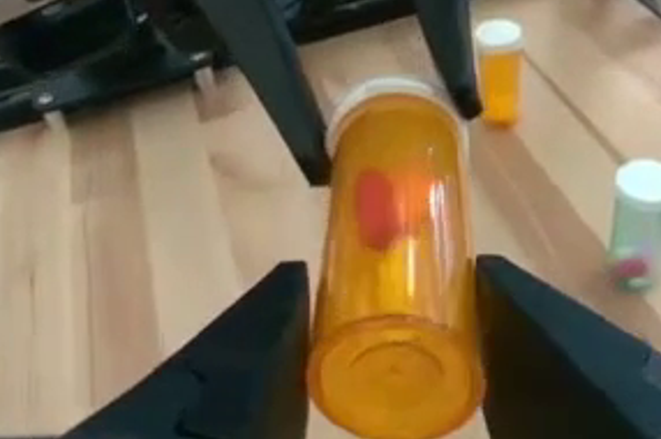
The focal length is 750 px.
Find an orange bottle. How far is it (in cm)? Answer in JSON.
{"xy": [394, 350], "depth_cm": 8.9}
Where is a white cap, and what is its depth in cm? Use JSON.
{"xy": [650, 181], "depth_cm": 31.5}
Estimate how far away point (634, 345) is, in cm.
7.6
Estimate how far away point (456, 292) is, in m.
0.095
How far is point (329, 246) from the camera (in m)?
0.107
